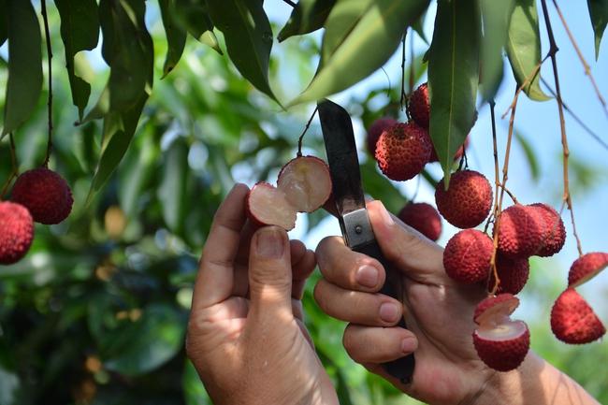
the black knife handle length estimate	3.7 inches
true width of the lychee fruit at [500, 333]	1.1 inches
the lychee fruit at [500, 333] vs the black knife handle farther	The black knife handle
